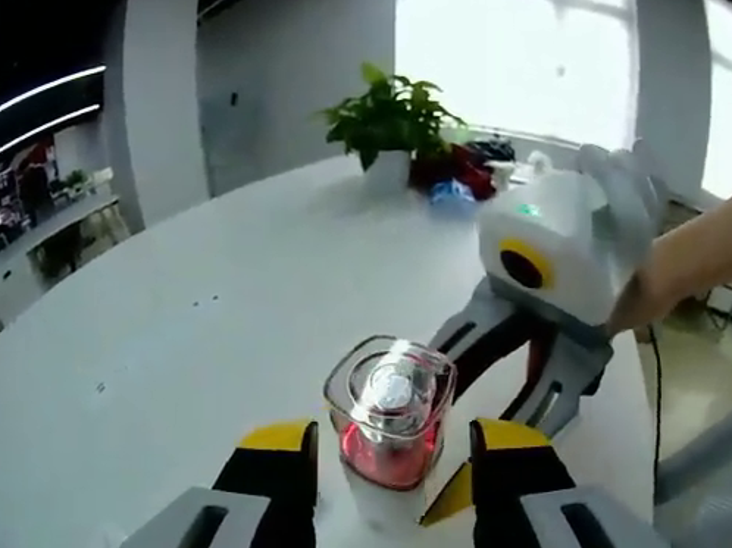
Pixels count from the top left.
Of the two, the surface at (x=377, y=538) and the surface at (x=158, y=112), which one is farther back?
surface at (x=158, y=112)

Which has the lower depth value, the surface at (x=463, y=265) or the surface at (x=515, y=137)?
surface at (x=463, y=265)

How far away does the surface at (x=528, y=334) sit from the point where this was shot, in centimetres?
16.3

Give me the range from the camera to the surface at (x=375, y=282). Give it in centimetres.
45.8

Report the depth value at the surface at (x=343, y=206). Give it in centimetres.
78.6

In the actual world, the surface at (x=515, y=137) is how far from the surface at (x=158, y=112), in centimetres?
262.3

